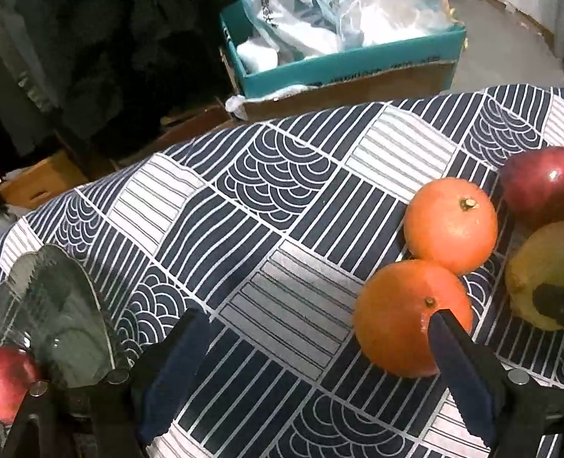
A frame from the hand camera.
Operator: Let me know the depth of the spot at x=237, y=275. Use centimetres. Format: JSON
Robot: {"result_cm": 20.0}
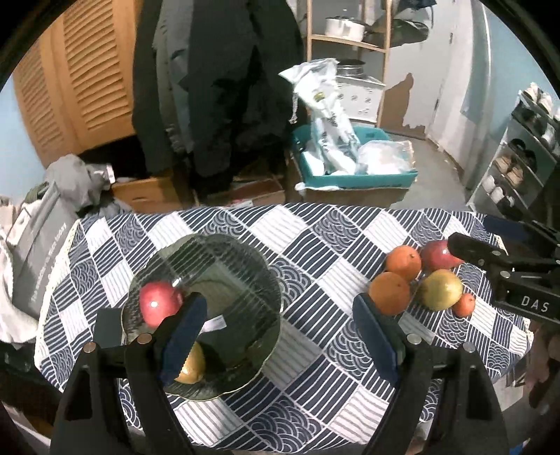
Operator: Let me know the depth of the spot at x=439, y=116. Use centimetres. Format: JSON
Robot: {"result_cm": 121.8}
